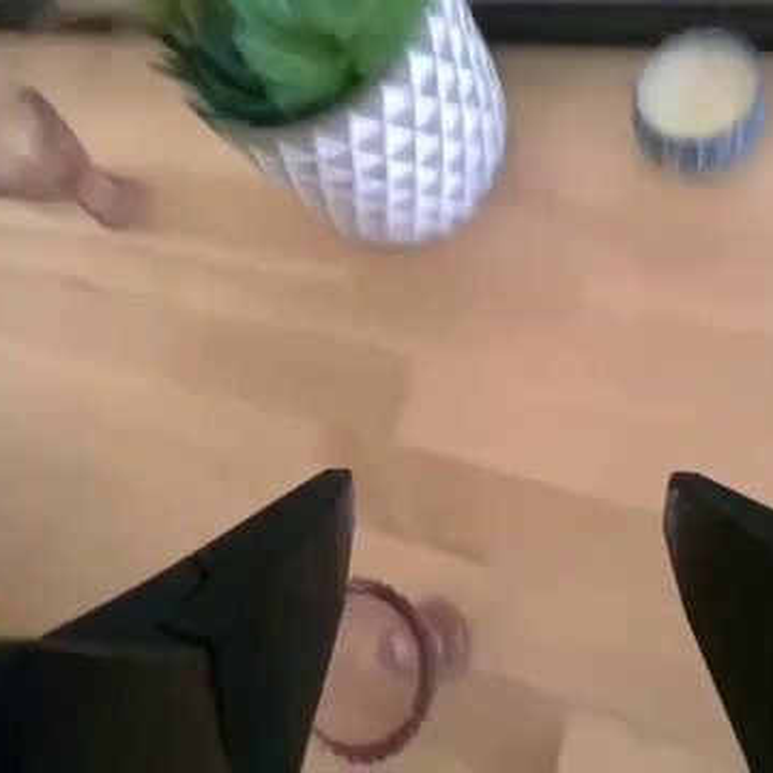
end effector aim correction toward the blue-and-white patterned round candle holder at (696, 99) (cm; use signs: + is right and down): (11, -7)
the blue-patterned holder at (686, 153) up/down from approach axis (gripper frame) (cm; use signs: + is down): -4
the blue-patterned holder at (686, 153) left or right of hand: right
viewer distance to the blue-patterned holder at (686, 153) (cm): 34
